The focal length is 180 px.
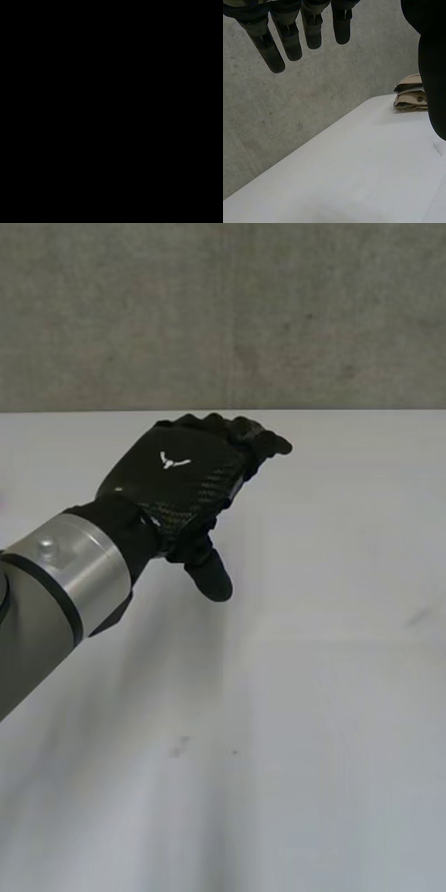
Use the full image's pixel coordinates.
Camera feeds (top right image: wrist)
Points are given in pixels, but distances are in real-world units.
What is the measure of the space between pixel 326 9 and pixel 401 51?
2.025 ft

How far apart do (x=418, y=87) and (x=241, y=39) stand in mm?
592

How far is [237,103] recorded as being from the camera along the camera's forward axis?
1.999ft

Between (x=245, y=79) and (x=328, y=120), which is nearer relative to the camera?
(x=245, y=79)

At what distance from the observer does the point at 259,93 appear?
25.70 inches

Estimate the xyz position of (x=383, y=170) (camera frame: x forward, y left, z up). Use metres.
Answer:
(0.366, -0.101, -0.122)

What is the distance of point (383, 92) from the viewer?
1069 millimetres

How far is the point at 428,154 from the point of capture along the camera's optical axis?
353 millimetres

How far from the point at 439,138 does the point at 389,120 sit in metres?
0.211

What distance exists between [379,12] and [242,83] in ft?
2.929

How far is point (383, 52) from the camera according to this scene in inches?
42.81

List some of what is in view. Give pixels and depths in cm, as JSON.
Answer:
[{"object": "concrete wall", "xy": [269, 120], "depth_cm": 66.6}]

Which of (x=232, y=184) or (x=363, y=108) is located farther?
(x=363, y=108)

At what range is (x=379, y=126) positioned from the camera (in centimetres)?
57.4

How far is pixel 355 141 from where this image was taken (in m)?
0.549

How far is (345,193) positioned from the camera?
351mm

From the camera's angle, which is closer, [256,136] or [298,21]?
[256,136]

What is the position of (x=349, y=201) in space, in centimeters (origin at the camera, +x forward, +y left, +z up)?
(32.7, -2.8, -16.4)
